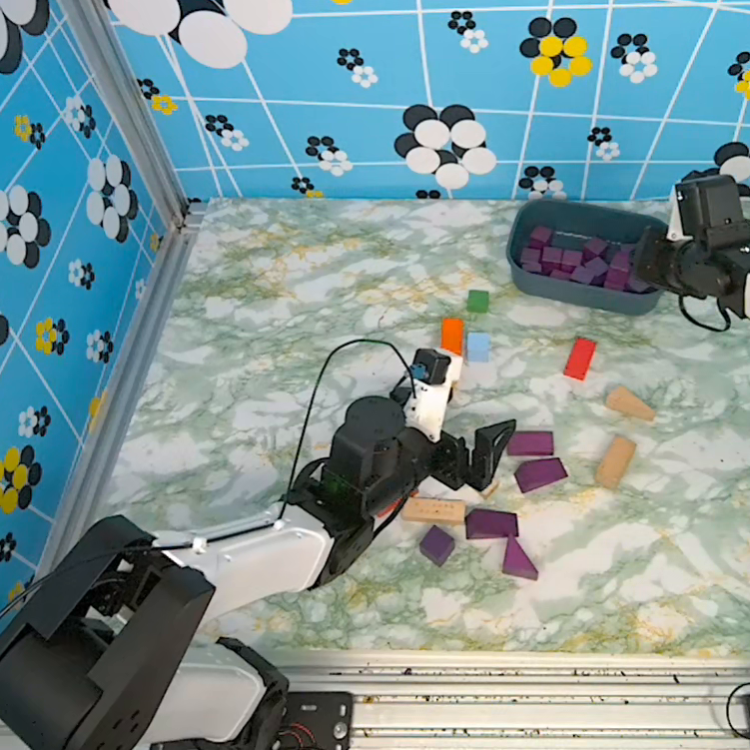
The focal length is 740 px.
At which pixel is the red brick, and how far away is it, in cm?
(581, 351), 104.9 cm
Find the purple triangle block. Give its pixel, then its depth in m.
(517, 562), 0.845 m
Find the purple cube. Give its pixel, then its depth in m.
(437, 546), 0.863 m
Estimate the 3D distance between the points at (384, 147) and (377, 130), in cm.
3.8
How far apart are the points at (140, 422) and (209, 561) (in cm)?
55.3
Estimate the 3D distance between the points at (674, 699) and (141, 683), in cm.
57.8
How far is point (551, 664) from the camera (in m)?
0.814
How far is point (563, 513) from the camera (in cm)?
90.6
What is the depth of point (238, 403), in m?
1.004
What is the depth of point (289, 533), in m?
0.603
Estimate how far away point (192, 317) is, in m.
1.099
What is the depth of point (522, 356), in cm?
105.3
